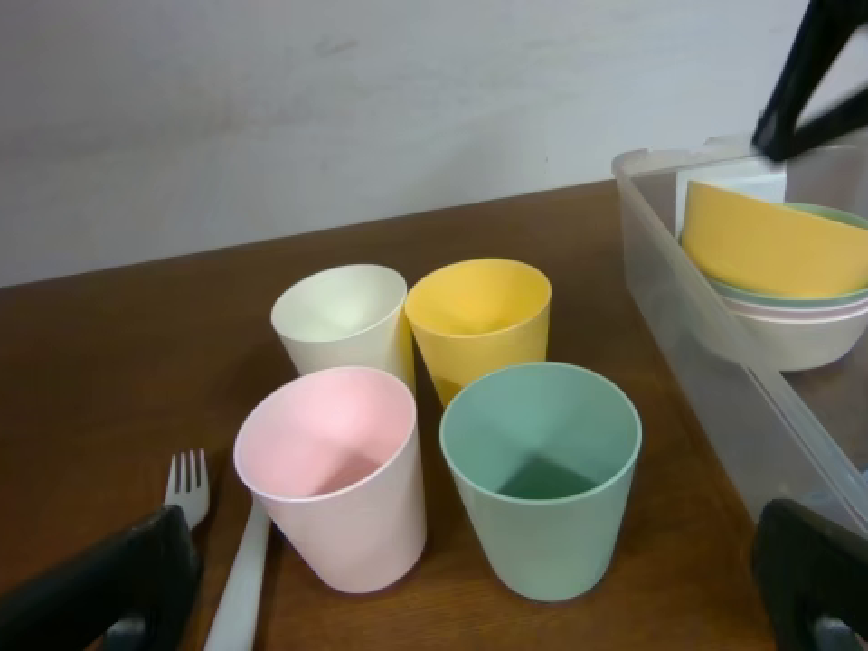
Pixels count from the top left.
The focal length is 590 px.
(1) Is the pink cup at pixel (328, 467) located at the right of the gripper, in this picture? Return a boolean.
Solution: false
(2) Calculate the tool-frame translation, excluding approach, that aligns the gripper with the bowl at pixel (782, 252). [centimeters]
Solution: 15.4 centimeters right, then 2.5 centimeters down
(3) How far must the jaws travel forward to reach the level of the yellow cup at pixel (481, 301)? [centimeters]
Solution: 24.7 centimeters
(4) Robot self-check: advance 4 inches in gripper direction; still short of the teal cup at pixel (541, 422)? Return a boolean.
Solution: true
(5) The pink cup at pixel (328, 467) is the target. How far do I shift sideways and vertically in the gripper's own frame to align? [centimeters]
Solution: 7.5 centimeters left, then 11.6 centimeters down
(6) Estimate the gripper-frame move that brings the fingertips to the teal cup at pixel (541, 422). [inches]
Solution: 1.1 inches right, then 3.3 inches down, then 6.0 inches forward
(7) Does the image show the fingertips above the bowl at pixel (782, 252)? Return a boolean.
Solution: false
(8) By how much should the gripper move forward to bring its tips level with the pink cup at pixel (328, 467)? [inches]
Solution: 6.2 inches
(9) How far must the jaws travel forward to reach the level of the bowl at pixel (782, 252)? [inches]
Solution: 8.5 inches
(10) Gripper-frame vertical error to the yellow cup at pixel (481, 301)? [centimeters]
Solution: 6.6 centimeters down
